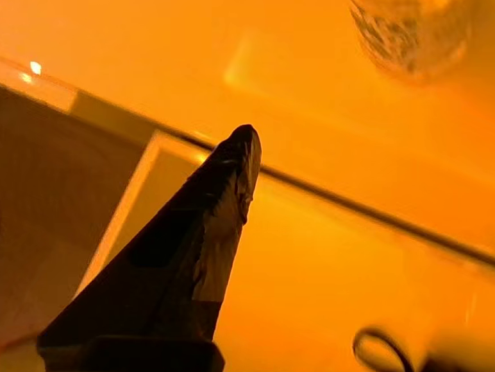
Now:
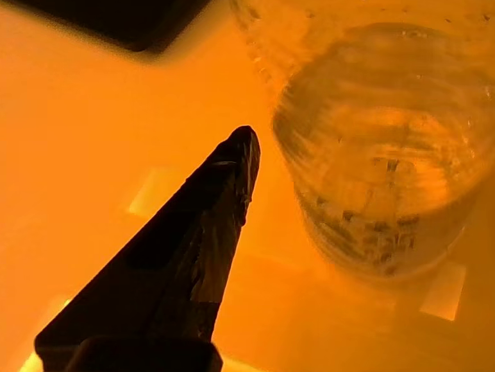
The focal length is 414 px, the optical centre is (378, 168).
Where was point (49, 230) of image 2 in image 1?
[196, 47]
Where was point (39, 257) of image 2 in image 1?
[193, 63]
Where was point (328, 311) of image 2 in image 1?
[362, 92]
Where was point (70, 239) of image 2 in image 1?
[209, 52]
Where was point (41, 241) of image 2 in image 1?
[193, 53]
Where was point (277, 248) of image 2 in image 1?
[331, 55]
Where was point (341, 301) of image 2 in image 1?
[370, 86]
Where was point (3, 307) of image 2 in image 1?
[180, 90]
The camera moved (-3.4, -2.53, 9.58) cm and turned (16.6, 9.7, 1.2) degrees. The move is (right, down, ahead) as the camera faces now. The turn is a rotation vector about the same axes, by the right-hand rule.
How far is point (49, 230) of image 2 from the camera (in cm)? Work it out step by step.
Same point in image 1: (196, 47)
Lens distortion: small
With the camera's turn undone = (196, 47) rotated by (-16.6, -9.7, -1.2) degrees = (113, 170)
Disparity in x = 113 - 49 = 64 px
Pixels from centre = 113 - 378 = -265 px
Depth = (focal length * move right - pixels from centre * move ahead) / disparity = (414 * (-3.4) - (-265) * 9.58) / 64 = (-1407.6 - (-2538.7)) / 64 = 1131.1 / 64 = 17.7 cm
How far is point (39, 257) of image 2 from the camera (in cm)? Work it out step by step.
Same point in image 1: (193, 63)
Lens distortion: small
With the camera's turn undone = (193, 63) rotated by (-16.6, -9.7, -1.2) degrees = (107, 186)
Disparity in y = 186 - 257 = -71 px
Pixels from centre = 186 - 168 = 18 px
Depth = (focal length * move down - pixels from centre * move ahead) / disparity = (414 * (-2.53) - 18 * 9.58) / (-71) = (-1047.42 - 172.44) / (-71) = -1219.86 / (-71) = 17.2 cm
